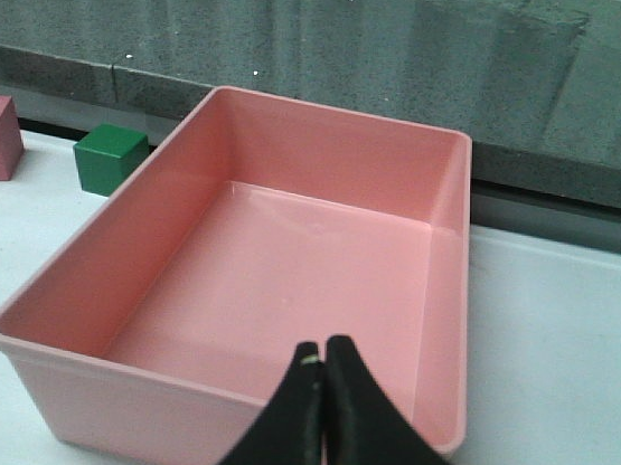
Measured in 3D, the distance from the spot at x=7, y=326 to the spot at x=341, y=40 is 51 cm.
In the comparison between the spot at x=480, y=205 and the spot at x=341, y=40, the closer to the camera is the spot at x=480, y=205.
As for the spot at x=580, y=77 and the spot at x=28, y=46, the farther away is the spot at x=580, y=77.
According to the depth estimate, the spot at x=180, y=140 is 45 cm from the camera.
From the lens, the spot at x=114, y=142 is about 52 cm away.
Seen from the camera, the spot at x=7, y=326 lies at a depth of 29 cm.
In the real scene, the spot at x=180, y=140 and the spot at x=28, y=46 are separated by 23 cm, point to point.
